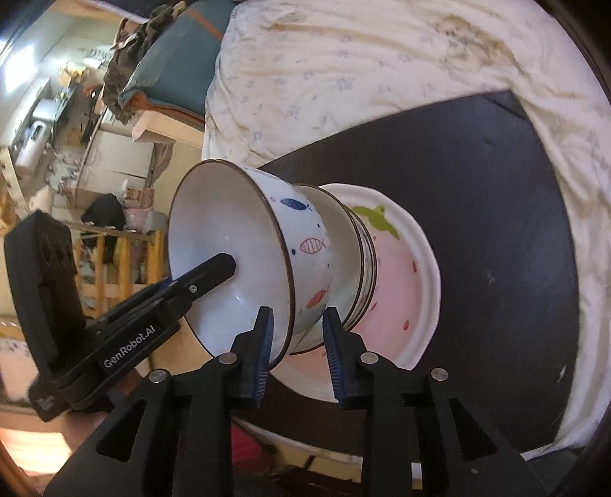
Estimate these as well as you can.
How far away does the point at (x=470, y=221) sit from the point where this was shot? The point at (x=470, y=221) has a depth from the camera of 0.171m.
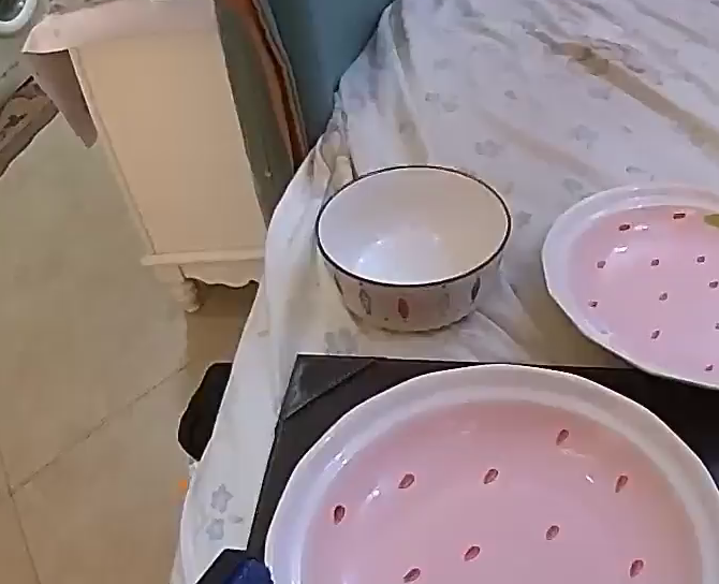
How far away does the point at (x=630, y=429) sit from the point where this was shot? The point at (x=630, y=429) has a depth from the camera of 0.287m.
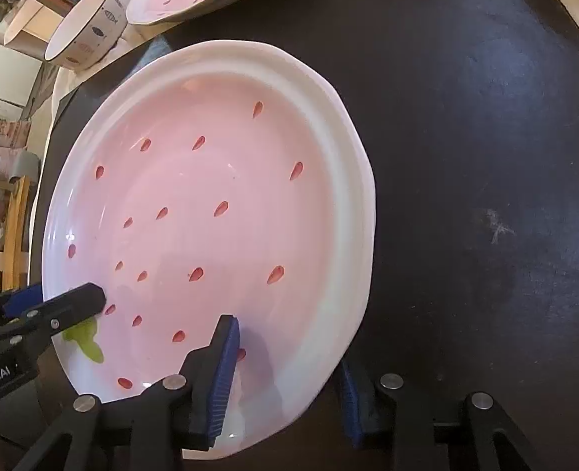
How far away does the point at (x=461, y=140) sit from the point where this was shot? The point at (x=461, y=140) has a depth from the camera of 0.117m.
